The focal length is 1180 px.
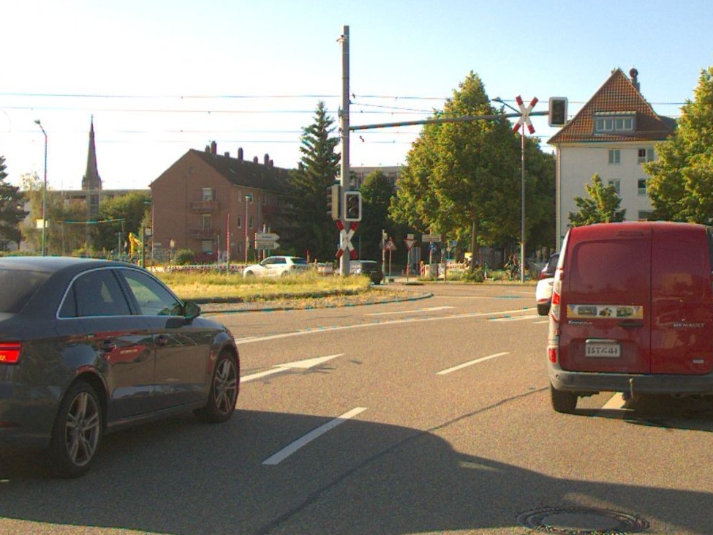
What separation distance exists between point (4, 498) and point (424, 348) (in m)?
10.6

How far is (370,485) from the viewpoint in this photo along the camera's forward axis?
7.88m

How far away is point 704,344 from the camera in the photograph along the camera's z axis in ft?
32.7

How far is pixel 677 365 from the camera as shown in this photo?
10.1 metres

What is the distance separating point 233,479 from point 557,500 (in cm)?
217

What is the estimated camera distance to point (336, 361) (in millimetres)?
15797

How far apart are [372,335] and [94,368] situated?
11612mm

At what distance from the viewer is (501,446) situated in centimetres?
934

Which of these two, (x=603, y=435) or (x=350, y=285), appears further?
(x=350, y=285)

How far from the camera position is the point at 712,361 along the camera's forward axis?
32.9 ft

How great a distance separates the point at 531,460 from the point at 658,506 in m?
1.61

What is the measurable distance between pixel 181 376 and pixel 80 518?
2.77 metres

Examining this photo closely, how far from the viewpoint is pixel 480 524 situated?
6786 mm

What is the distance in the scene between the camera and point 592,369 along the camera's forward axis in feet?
33.8

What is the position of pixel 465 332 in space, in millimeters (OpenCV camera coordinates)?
(1902, 1078, 20457)

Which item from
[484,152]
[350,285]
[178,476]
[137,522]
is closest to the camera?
[137,522]

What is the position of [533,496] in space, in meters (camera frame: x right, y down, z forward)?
(1.12, 1.38, 7.44)

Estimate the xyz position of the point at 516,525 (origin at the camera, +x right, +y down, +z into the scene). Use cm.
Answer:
(92, 140, 672)

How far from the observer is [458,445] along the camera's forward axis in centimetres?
946

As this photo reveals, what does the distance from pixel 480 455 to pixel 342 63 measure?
1304 inches

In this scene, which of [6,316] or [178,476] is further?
[178,476]

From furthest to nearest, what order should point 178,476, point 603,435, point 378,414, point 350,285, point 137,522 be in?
point 350,285 → point 378,414 → point 603,435 → point 178,476 → point 137,522
